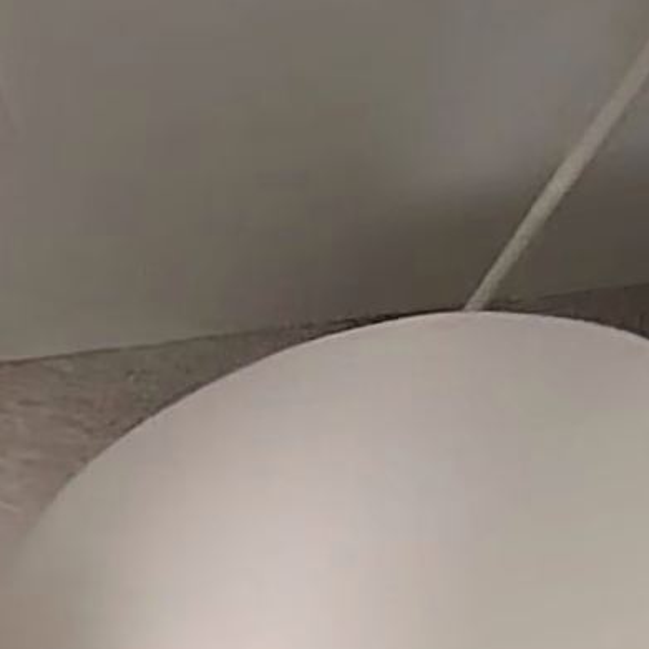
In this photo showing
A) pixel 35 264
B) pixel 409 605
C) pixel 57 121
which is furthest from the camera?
pixel 35 264

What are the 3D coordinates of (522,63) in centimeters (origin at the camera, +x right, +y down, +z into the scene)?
(13.8, -18.1, 79.9)

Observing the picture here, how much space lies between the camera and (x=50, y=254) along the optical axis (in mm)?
914

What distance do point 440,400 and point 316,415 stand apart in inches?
2.83

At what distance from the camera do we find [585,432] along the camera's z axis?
0.62 m

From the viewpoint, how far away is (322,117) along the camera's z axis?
0.82m

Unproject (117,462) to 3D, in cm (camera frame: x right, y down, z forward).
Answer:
(-11.9, 7.9, 62.9)

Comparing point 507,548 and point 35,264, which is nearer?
point 507,548

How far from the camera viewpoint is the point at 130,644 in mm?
604

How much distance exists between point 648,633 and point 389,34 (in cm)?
42.0

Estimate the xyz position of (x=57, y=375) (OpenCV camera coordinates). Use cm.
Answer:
(-26.5, 5.1, 109.0)

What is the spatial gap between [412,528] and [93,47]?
36.3cm

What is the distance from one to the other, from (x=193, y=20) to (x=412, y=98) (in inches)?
7.23

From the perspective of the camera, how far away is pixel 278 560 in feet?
2.04

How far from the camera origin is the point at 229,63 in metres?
0.76

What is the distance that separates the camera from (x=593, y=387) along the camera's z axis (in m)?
0.62

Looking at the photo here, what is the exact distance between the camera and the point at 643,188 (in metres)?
0.97

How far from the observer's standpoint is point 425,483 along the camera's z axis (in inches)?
24.67

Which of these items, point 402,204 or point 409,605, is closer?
point 409,605

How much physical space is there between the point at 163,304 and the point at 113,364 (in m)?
0.12

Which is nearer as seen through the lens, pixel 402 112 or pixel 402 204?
pixel 402 112

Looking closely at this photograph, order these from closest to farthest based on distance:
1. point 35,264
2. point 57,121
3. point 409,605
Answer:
point 409,605
point 57,121
point 35,264

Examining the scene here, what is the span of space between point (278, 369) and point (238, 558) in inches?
4.37
